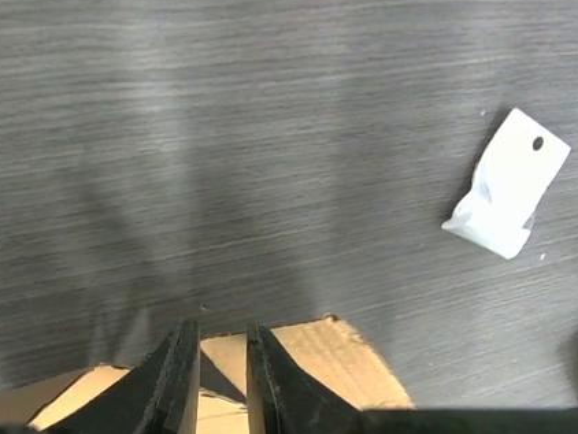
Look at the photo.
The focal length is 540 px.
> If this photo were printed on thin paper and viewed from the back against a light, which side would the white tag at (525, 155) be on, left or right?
left
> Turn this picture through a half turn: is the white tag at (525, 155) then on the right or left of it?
left
